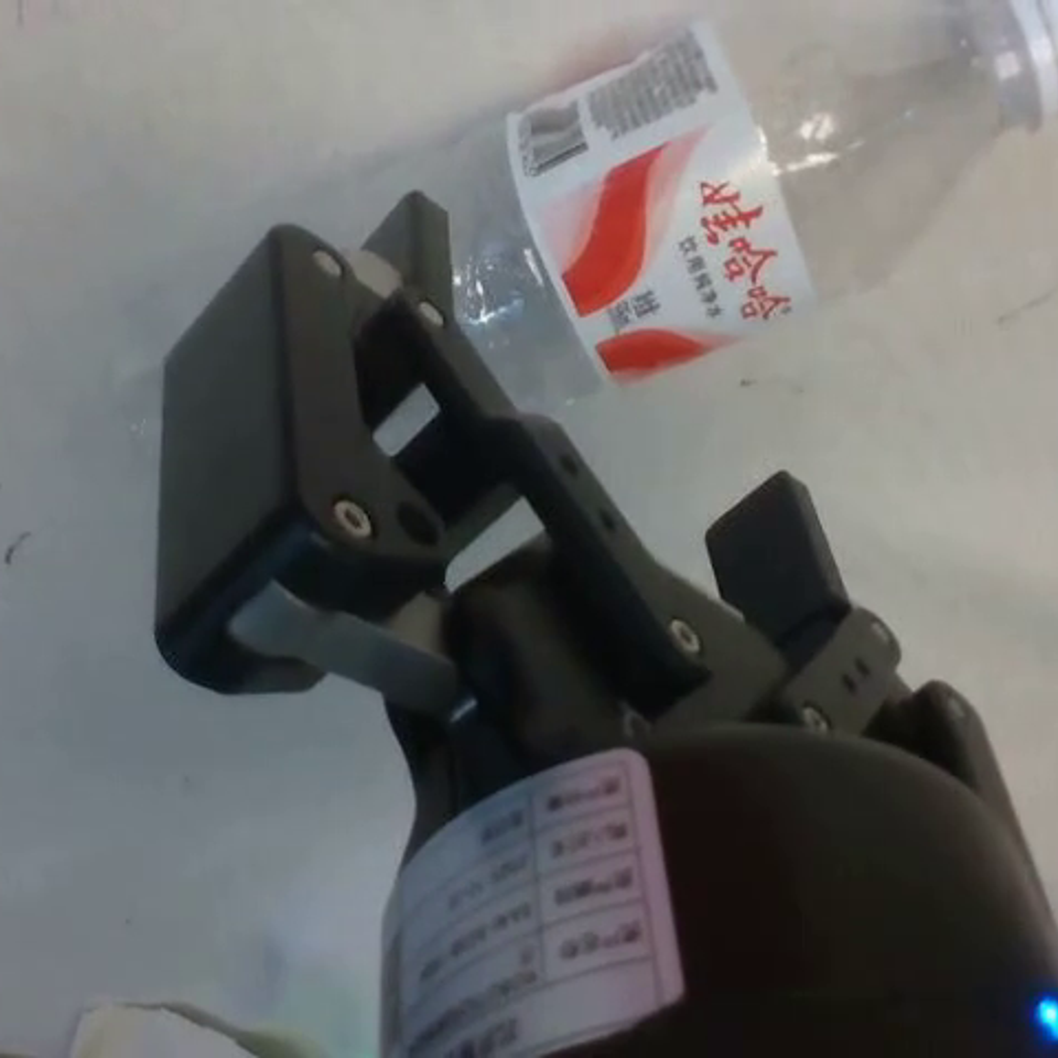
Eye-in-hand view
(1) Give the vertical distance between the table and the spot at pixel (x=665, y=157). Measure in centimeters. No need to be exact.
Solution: roughly 6 cm
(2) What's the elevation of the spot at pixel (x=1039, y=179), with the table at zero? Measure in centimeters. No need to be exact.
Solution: roughly 0 cm
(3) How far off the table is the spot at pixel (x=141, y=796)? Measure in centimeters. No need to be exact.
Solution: roughly 0 cm
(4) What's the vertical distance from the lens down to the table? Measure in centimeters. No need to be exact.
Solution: roughly 31 cm
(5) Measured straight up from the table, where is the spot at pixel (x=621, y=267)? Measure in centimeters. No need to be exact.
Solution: roughly 6 cm
